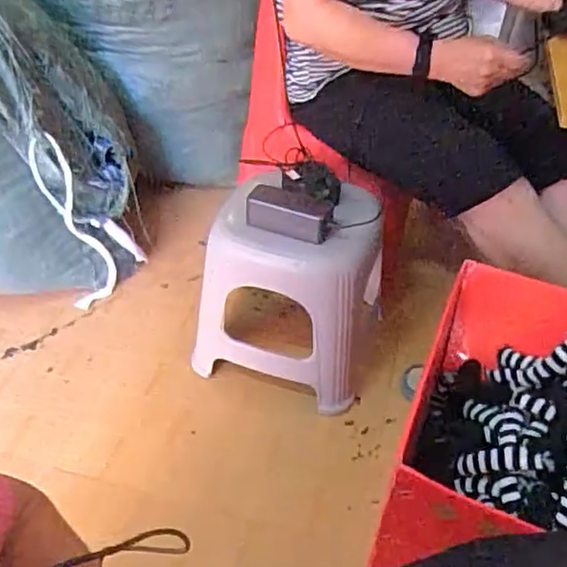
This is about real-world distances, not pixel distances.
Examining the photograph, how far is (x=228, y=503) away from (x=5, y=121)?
2.622 ft

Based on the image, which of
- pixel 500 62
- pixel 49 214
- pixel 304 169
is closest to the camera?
pixel 500 62

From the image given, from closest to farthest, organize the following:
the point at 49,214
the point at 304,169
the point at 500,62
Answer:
1. the point at 500,62
2. the point at 304,169
3. the point at 49,214

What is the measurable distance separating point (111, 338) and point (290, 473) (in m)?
0.484

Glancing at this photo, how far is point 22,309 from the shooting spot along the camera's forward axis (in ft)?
4.325

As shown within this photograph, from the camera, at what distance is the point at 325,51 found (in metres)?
1.124

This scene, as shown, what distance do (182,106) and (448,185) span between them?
76.8 centimetres

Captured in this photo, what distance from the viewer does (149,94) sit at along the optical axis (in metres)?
1.539

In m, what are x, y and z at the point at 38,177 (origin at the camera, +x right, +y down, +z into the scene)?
(-0.483, -0.208, 1.209)

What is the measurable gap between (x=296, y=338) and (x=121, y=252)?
1.465 feet

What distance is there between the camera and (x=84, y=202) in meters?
1.255

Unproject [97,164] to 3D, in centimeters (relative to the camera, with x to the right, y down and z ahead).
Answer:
(-40.4, -25.7, 132.7)

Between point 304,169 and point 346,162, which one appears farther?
point 346,162

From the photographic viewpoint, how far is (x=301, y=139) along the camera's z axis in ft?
4.262

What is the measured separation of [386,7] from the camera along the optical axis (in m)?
1.113

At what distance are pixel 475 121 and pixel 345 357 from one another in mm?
495

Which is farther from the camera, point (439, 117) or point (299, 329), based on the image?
point (299, 329)

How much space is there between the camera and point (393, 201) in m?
1.302

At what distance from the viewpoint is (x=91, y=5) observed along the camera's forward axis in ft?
4.824

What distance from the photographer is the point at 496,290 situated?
869 mm

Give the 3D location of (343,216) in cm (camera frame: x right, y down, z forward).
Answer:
(10.3, -11.4, 104.4)

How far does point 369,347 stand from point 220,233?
0.377 metres
